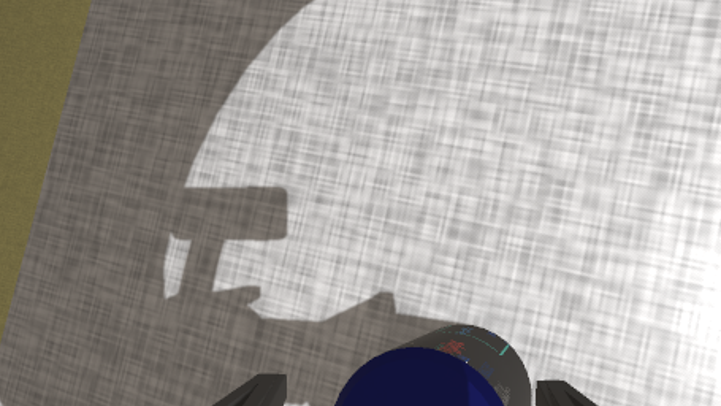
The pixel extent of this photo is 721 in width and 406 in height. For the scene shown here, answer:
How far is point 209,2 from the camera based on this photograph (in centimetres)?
40.3

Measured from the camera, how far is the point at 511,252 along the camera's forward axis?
1.014 ft

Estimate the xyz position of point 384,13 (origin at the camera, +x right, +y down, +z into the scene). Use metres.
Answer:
(0.016, -0.120, 0.355)

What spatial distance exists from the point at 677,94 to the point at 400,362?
211 mm

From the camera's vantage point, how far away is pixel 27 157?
1.447 metres

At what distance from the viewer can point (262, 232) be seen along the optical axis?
36.6 cm

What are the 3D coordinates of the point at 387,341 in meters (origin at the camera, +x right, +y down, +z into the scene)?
(0.016, 0.082, 0.328)

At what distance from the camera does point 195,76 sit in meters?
0.400

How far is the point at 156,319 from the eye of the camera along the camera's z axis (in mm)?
386

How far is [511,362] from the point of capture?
0.266 metres

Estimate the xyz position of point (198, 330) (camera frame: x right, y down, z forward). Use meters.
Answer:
(-0.105, 0.084, 0.374)

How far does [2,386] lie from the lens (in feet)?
1.394

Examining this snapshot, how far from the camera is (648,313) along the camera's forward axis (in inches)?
11.04
